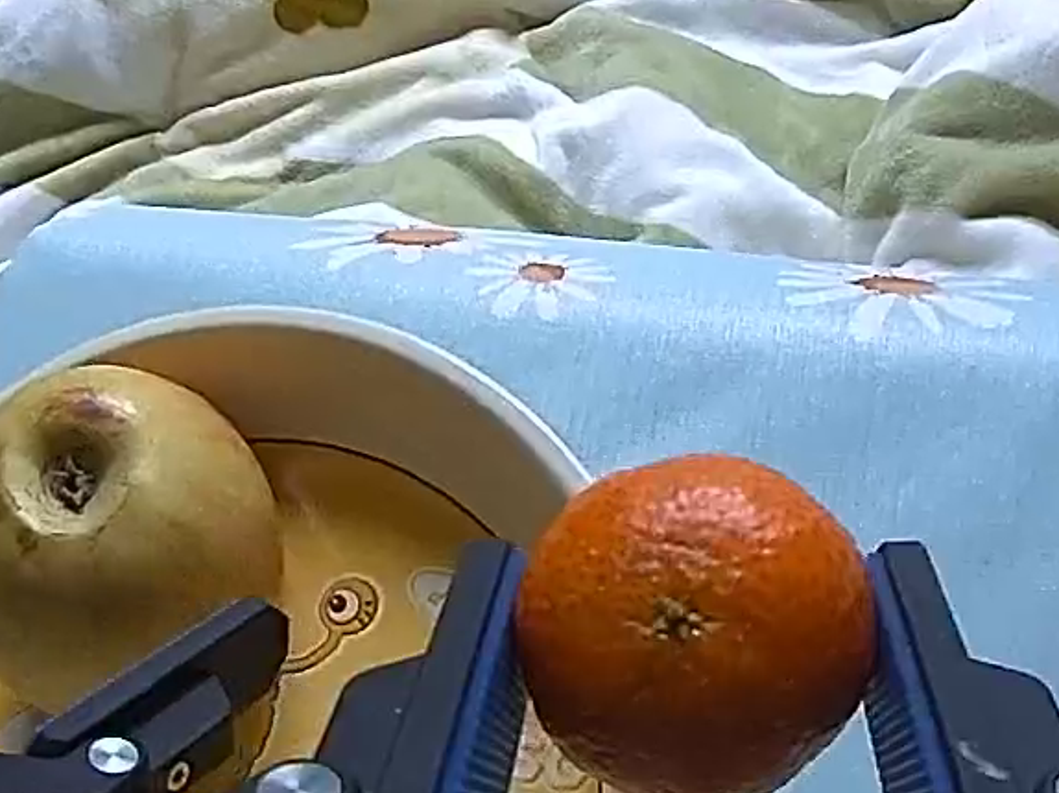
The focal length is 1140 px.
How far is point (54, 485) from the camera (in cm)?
18.1
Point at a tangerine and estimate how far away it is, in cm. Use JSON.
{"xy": [698, 618], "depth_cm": 9.1}
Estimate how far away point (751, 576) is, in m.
0.093
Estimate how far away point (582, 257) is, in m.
0.291
